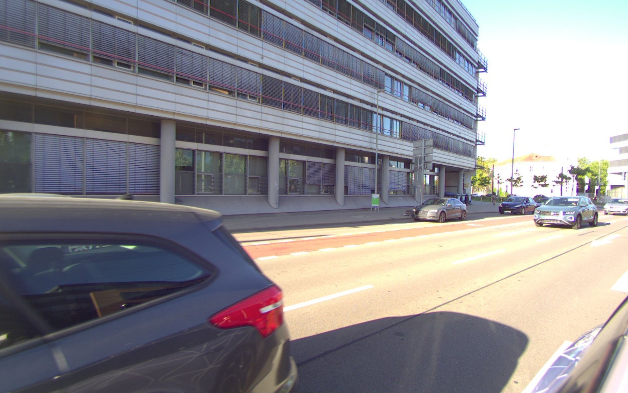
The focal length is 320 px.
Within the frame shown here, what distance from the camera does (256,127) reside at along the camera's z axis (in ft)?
55.5

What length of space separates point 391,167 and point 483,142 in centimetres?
2413

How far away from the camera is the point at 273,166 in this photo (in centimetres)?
1833

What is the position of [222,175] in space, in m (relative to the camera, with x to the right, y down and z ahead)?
(-4.54, -0.87, 16.90)

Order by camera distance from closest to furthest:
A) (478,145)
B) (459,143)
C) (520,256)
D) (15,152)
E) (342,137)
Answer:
(520,256) → (15,152) → (342,137) → (459,143) → (478,145)

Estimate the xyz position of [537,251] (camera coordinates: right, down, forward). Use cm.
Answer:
(607, 151, 865)

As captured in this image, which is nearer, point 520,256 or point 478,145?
point 520,256

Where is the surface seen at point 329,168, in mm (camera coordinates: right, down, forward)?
(1370, -1623, 22665)

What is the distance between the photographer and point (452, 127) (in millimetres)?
35367

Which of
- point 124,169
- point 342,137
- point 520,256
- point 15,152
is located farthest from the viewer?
point 342,137

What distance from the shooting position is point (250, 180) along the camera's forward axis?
18.5 meters

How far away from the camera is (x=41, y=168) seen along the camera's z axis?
38.5 feet

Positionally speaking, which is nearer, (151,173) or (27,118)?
(27,118)

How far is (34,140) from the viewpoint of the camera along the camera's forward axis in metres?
11.6

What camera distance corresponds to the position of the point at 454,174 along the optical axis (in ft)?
151

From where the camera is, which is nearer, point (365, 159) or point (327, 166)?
point (327, 166)

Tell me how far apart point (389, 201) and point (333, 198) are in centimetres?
678

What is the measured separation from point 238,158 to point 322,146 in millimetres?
6587

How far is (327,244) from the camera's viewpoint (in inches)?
385

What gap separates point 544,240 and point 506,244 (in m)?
2.15

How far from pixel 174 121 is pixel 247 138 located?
4396 mm

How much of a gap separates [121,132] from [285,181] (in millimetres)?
9233

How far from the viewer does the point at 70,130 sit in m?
12.3
